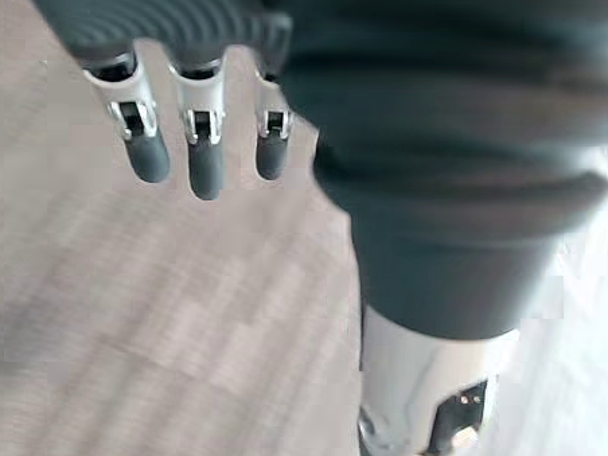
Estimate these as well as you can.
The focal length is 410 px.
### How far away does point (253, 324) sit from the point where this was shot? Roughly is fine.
27 in

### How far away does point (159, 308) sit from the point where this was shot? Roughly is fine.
23 in

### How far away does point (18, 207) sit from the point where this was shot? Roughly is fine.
18 in

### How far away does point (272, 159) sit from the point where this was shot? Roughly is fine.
7 in

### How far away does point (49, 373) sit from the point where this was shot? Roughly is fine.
19 in

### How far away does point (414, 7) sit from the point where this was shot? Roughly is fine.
2 in

